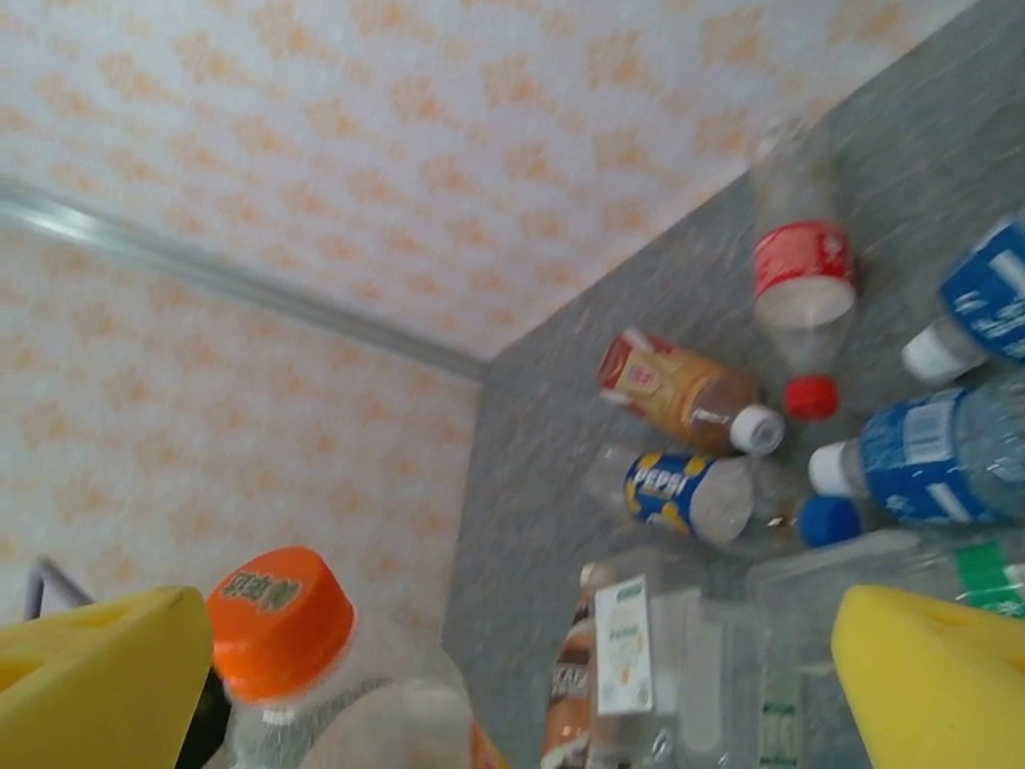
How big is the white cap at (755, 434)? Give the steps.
Real size ≈ 3.3 cm
Edge pixels: (746, 453), (768, 408)
Size in pixels = √((768 - 746)² + (453 - 408)²) = 50 px
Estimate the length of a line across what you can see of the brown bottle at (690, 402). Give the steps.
Real size ≈ 6.1 cm
Edge pixels: (677, 436), (708, 359)
Size in pixels = √((708 - 677)² + (436 - 359)²) = 83 px
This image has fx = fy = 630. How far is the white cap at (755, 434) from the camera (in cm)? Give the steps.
Distance from the camera = focal length · real size / size in pixels = 630 · 3.3 / 50 = 41.6 cm
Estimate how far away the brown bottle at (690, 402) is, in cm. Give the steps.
Distance from the camera = focal length · real size / size in pixels = 630 · 6.1 / 83 = 46.3 cm
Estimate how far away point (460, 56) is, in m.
0.54
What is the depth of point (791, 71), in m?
0.50
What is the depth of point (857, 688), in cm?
8.8
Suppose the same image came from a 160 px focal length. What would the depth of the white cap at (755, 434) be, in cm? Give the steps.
Distance from the camera = focal length · real size / size in pixels = 160 · 3.3 / 50 = 10.6 cm
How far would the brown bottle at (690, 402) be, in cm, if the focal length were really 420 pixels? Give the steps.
Distance from the camera = focal length · real size / size in pixels = 420 · 6.1 / 83 = 30.9 cm
